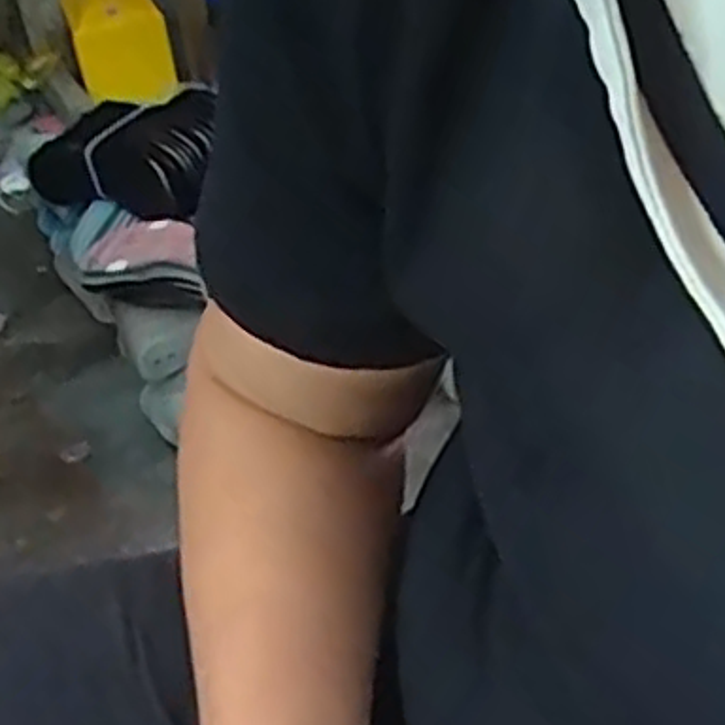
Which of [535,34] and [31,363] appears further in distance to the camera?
[31,363]

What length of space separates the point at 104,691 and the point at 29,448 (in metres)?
0.84

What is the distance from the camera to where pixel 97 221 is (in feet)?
4.40

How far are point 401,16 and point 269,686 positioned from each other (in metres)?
0.21

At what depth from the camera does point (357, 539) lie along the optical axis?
391 mm

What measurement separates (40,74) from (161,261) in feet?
2.67

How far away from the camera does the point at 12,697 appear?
413 millimetres

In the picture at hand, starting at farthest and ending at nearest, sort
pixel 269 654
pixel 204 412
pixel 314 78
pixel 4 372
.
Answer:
pixel 4 372
pixel 204 412
pixel 269 654
pixel 314 78

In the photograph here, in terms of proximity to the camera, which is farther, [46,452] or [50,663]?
[46,452]

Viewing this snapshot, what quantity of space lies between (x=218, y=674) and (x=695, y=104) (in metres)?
0.24

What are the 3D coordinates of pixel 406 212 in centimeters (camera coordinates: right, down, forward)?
(1.0, -3.2, 23.1)

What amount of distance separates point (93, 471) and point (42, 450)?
0.222ft

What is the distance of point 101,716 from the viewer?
42.2 cm

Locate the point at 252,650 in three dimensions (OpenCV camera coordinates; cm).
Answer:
(-3.6, 9.4, 34.6)

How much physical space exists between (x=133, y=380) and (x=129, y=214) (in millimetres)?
216

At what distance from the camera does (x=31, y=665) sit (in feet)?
1.38

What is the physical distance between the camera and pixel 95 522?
46.11 inches

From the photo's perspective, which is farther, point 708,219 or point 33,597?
point 33,597

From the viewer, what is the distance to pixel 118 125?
1.38 metres

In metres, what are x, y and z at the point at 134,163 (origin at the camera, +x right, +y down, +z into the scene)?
(-0.292, -0.255, 1.353)

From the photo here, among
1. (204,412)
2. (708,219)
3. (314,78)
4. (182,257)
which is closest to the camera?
(708,219)

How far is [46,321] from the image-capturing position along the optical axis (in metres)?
1.34

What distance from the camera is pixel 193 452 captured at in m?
0.41
